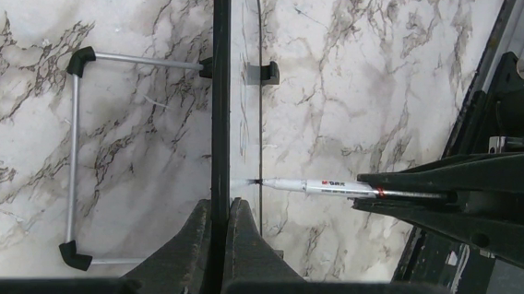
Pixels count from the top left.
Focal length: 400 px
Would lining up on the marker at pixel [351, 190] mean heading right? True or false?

True.

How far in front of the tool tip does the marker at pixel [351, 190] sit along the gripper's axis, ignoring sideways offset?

Roughly 6.8 cm.

